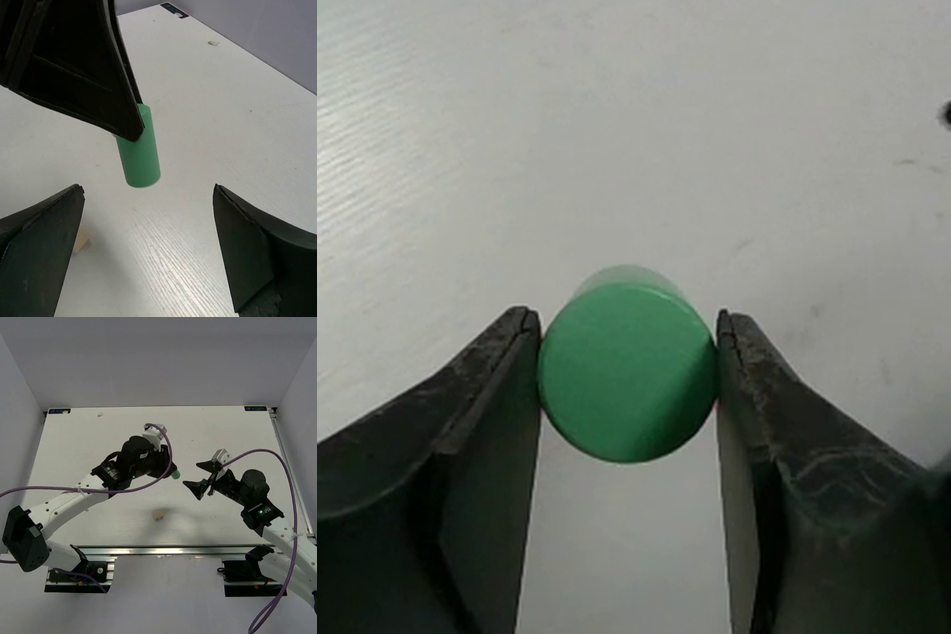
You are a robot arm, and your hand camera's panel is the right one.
In this image, is the mint-green cylinder located at (x=624, y=366) narrower than 0.05 meters?
1: No
2: Yes

2

If I'm looking through this camera, how far away is the mint-green cylinder located at (x=624, y=366)?
1: 0.220 meters
2: 0.086 meters
3: 0.137 meters

3

